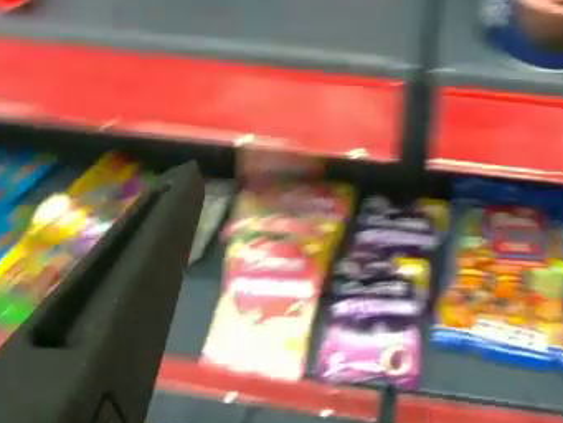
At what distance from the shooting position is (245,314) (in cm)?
64.5

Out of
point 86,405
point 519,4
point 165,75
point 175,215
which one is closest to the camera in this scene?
point 86,405

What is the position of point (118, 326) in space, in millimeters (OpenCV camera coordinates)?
(-24, 18, 88)

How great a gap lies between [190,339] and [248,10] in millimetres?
454

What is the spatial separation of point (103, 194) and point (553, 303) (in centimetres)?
59.7

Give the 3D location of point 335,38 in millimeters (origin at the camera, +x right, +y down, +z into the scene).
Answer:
(28, -87, 270)

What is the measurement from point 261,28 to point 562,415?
49.6cm

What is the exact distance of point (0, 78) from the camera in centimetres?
31.1

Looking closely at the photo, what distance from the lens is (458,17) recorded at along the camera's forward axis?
27.1 centimetres

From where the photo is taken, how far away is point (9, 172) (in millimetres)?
821

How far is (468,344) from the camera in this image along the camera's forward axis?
562mm

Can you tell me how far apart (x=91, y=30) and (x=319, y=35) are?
0.115m

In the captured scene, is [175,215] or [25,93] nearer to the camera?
[175,215]

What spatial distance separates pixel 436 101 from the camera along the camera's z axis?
0.799ft

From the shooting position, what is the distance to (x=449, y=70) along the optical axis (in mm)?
241

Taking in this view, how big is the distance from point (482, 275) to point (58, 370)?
1.935 feet

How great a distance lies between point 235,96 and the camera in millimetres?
279

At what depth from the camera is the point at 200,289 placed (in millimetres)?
692

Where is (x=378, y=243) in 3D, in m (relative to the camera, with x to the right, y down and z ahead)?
(0.125, 0.041, 0.675)

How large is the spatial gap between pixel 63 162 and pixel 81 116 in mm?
553

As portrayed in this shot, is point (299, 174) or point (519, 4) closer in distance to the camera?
point (519, 4)

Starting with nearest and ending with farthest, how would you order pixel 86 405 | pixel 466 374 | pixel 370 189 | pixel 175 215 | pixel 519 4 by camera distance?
pixel 86 405 → pixel 175 215 → pixel 519 4 → pixel 466 374 → pixel 370 189

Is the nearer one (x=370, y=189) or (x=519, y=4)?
(x=519, y=4)
